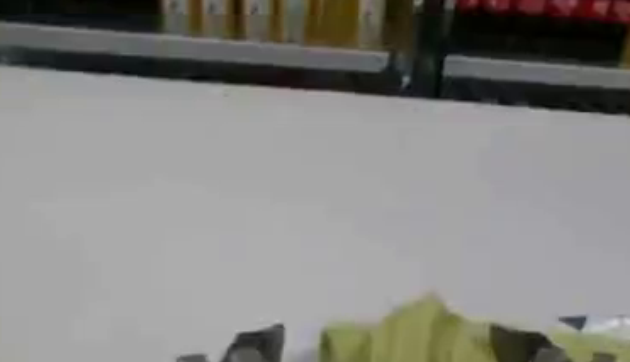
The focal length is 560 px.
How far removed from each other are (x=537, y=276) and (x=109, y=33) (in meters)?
0.919

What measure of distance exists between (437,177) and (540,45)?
2.793ft

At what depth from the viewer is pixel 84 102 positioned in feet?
1.726

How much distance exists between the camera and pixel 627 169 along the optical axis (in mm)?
497

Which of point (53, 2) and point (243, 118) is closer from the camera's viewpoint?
point (243, 118)

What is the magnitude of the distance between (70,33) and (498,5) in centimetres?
80.6

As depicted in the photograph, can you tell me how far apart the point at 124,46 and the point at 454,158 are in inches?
30.25

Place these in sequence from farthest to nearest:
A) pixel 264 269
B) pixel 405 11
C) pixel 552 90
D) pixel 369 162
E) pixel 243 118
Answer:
pixel 552 90, pixel 405 11, pixel 243 118, pixel 369 162, pixel 264 269

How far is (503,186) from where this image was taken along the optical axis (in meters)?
0.444

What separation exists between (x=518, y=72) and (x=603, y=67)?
20.9cm

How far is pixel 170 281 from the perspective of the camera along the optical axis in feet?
0.983

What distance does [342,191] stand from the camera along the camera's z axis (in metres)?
0.414

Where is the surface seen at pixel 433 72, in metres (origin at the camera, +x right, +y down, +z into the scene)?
(0.223, -0.202, 1.040)

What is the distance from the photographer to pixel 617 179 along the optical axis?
0.476 m

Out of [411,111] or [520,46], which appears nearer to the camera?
[411,111]

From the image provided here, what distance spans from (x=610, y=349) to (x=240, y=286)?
0.190 metres

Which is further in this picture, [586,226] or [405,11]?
[405,11]

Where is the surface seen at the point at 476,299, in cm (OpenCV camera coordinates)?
(9.0, 6.6, 30.5)

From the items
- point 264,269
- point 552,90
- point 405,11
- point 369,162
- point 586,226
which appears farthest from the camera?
point 552,90

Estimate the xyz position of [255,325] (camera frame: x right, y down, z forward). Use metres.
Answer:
(-0.028, 0.070, 0.274)

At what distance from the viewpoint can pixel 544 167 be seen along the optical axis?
487 millimetres

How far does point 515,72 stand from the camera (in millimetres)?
1133

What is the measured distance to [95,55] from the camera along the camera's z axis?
4.132 ft
